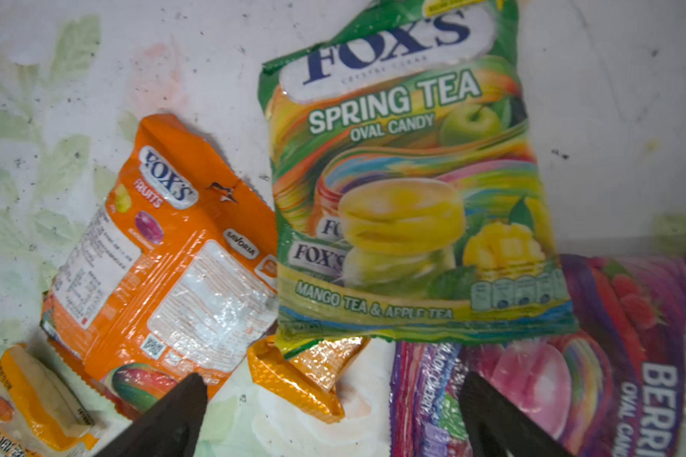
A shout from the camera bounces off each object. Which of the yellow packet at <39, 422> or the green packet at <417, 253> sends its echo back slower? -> The yellow packet
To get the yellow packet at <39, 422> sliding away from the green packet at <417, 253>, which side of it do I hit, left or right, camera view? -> Right
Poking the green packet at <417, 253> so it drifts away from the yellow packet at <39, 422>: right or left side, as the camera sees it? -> Left
